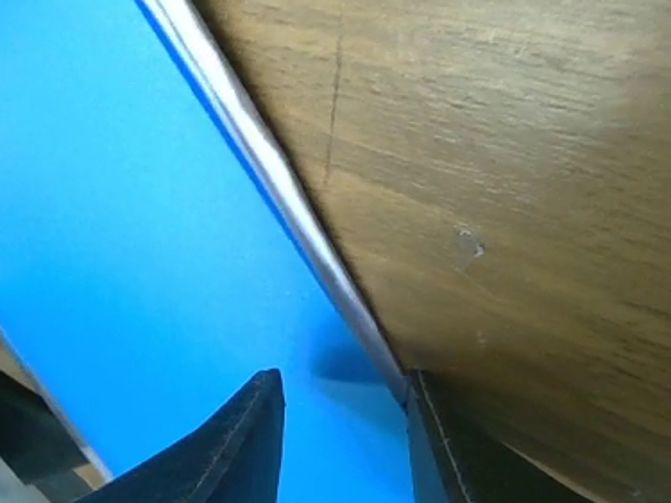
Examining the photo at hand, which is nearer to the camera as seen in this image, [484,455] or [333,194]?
[484,455]

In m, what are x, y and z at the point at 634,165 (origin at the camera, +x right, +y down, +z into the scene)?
(0.039, -0.011, 0.090)

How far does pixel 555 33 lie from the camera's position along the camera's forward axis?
89 millimetres

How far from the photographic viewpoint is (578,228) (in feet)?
0.331

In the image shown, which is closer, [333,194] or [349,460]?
[333,194]

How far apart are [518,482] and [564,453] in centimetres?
5.0

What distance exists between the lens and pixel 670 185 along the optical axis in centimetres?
8.8

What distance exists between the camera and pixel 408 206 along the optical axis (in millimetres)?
124

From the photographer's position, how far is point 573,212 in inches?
3.94

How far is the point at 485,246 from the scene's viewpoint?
0.116 meters

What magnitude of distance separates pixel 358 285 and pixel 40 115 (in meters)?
0.112

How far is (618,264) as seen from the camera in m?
0.099

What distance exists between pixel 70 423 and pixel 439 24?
0.992ft

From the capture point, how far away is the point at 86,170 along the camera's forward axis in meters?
0.200

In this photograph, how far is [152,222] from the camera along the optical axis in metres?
0.188

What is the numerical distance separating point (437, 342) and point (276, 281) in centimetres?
4.2

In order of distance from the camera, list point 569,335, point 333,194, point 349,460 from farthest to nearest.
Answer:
1. point 349,460
2. point 333,194
3. point 569,335

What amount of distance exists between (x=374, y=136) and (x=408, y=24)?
0.87 inches

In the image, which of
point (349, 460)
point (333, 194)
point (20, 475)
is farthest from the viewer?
point (20, 475)

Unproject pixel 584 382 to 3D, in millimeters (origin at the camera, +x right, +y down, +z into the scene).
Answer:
(42, 22, 115)

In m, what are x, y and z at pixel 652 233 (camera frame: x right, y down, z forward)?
(0.043, -0.002, 0.093)

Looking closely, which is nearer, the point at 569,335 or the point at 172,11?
the point at 569,335
